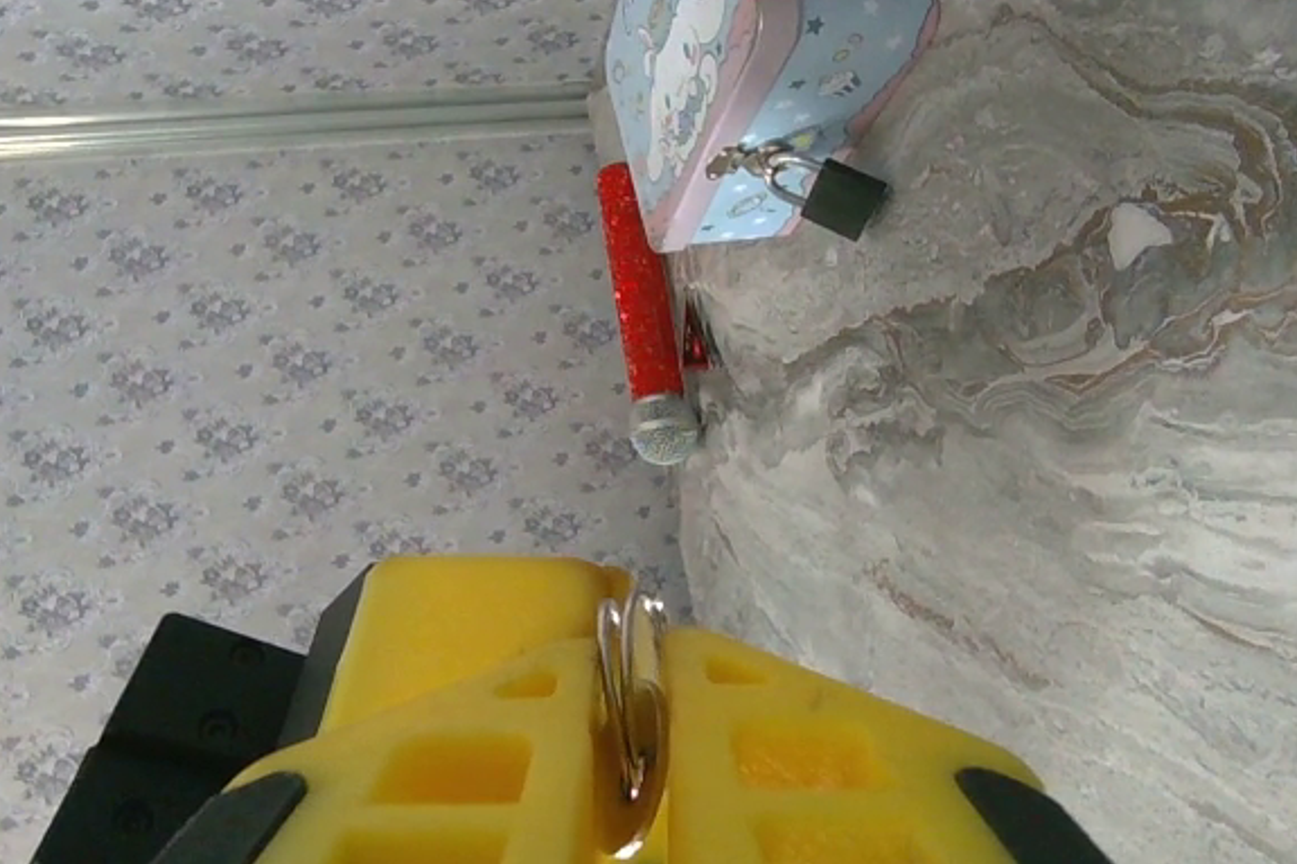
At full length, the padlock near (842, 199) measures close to 53 millimeters.
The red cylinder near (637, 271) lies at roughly 659 millimeters from the camera.
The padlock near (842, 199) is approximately 28 millimeters in width.
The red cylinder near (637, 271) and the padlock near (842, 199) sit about 298 millimeters from each other.
